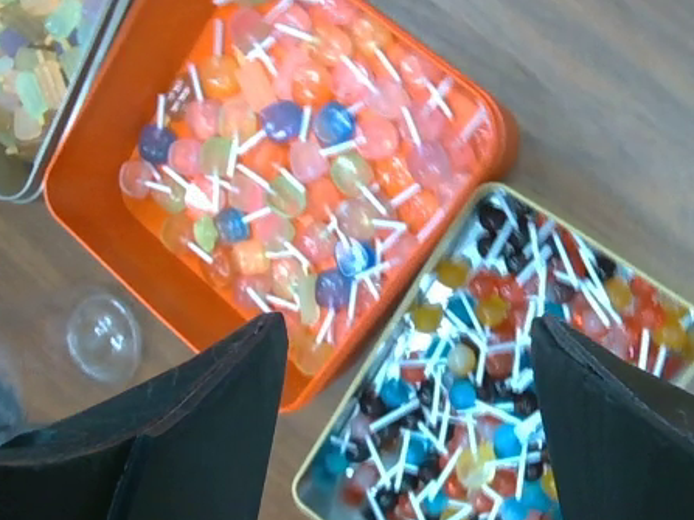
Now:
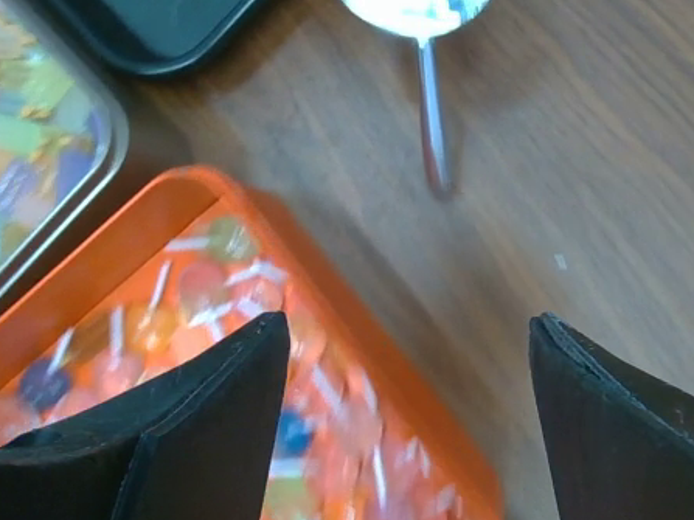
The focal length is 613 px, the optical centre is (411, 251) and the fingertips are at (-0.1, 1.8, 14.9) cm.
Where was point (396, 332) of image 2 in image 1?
[406, 21]
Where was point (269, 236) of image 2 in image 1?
out of view
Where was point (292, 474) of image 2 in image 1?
[347, 154]
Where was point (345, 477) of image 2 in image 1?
[387, 142]
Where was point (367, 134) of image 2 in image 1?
out of view
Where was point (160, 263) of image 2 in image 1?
[214, 24]
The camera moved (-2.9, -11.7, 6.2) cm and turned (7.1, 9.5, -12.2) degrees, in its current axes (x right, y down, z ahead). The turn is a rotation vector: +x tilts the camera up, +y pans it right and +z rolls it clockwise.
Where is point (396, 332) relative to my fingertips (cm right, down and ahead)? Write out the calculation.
In image 1: (406, 21)
Lens distortion: small
Corrected for the turn = (406, 21) rotated by (-7.1, -9.5, 12.2) degrees = (346, 96)
Disparity in y = 96 − 332 = -236 px
Pixels from centre = 96 − 251 = -155 px
Depth = (focal length × move down − pixels from centre × move ahead) ÷ disparity = (613 × (-11.7) − (-155) × 6.2) ÷ (-236) = (-7172.1 − (-961)) ÷ (-236) = -6211.1 ÷ (-236) = 26.3 cm
Right of the camera = (x − centre x) × depth ÷ focal length = (396 − 411) × 26.3 ÷ 613 = -0.6 cm
Down from the camera = (y − centre y) × depth ÷ focal length = (332 − 251) × 26.3 ÷ 613 = 3.5 cm
From the fingertips = (right, down, depth) − fingertips = (-0.6, 3.5, 26.3) − (-0.1, 1.8, 14.9) = (-0.5, 1.7, 11.4) cm
Between the fingers? no
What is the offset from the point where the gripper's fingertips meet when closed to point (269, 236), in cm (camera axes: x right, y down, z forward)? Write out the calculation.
In image 1: out of view, so can't triangulate
Estimated depth ≈ 22.4 cm
Right of the camera = (x − centre x) × depth ÷ focal length = (269 − 411) × 22.4 ÷ 613 = -5.2 cm
Down from the camera = (y − centre y) × depth ÷ focal length = (236 − 251) × 22.4 ÷ 613 = -0.5 cm
From the fingertips = (right, down, depth) − fingertips = (-5.2, -0.5, 22.4) − (-0.1, 1.8, 14.9) = (-5.1, -2.3, 7.5) cm
Between the fingers? no
